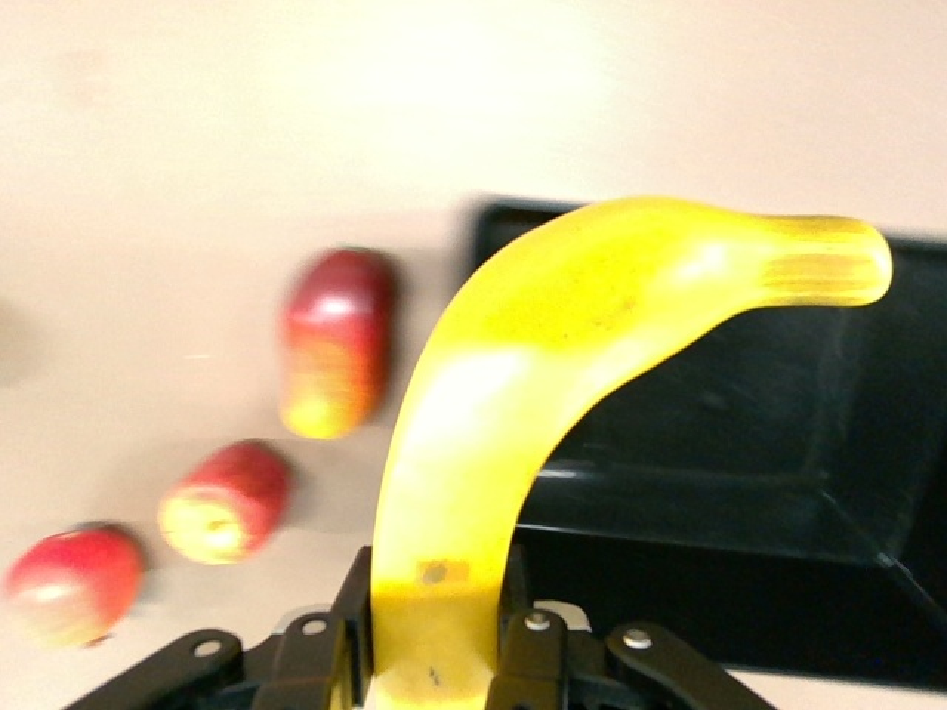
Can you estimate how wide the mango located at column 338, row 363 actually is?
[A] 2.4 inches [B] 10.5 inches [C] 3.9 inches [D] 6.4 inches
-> A
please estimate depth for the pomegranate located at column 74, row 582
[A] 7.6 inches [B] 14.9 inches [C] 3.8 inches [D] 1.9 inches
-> B
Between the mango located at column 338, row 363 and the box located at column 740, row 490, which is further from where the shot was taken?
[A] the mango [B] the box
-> B
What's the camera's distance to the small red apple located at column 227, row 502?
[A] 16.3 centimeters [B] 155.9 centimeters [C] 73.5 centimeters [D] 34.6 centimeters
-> D
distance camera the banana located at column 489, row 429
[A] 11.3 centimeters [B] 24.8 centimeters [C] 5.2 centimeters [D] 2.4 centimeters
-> A
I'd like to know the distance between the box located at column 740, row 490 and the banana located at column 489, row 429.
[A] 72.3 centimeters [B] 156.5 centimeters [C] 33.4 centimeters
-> C
